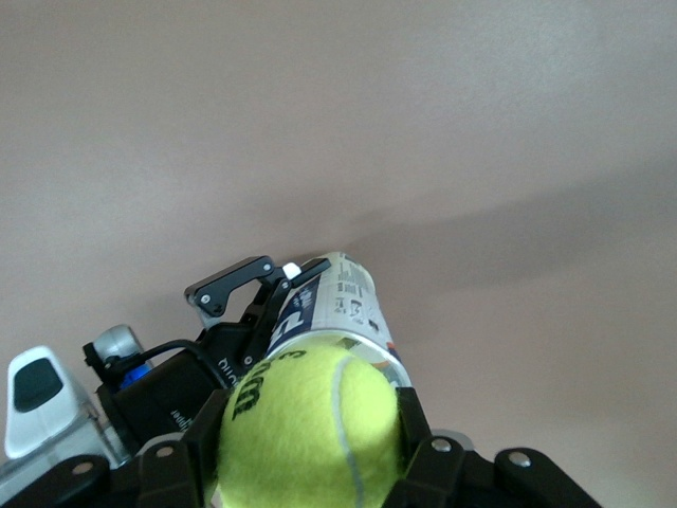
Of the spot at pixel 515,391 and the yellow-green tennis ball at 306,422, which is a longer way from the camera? spot at pixel 515,391
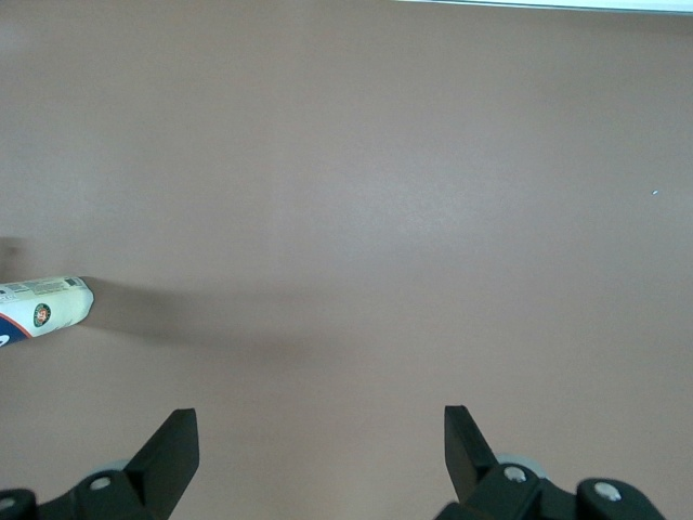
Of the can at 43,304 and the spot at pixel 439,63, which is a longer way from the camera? spot at pixel 439,63
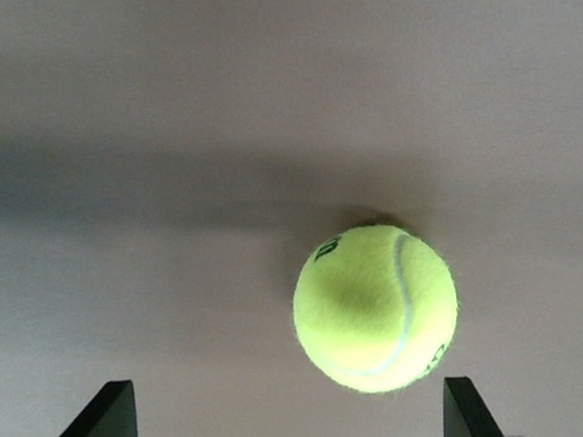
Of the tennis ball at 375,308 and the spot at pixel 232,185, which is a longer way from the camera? spot at pixel 232,185
